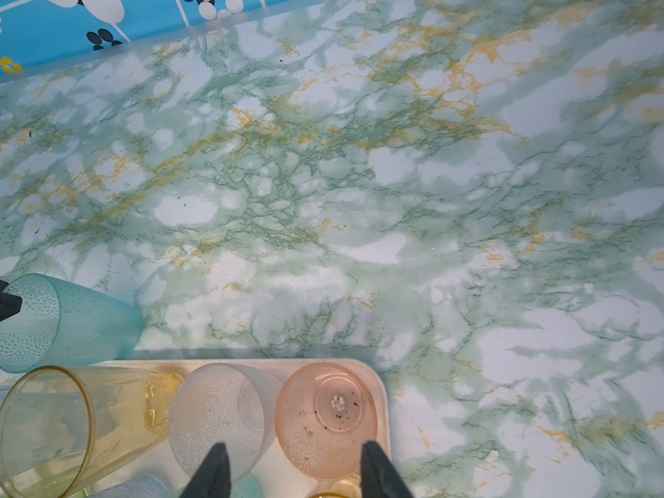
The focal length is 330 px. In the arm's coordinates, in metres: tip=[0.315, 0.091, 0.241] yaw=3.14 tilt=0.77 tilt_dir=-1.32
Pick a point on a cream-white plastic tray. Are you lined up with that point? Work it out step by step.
Cream-white plastic tray: pixel (288, 485)
Spot straight below the gripper: (340, 405)
Error right in the image ~ -0.059 m
Error up in the image ~ -0.073 m
Image right, in the arm's axes = (cos(yaw), sin(yaw)) = (cos(3.14), sin(3.14)) = (-1.000, 0.002)
Image up, in the arm's axes = (-sin(yaw), cos(yaw)) = (-0.002, -1.000)
Move = error right * image right + error up * image up = -0.059 * (-1.000, 0.002) + (-0.073) * (-0.002, -1.000) = (0.059, 0.073) m
New position = tip + move = (0.315, 0.091) + (0.059, 0.073) = (0.374, 0.164) m
Length of the move = sqrt(0.059**2 + 0.073**2) = 0.094 m
Lined up (within 0.02 m)? 0.094 >= 0.02, so no
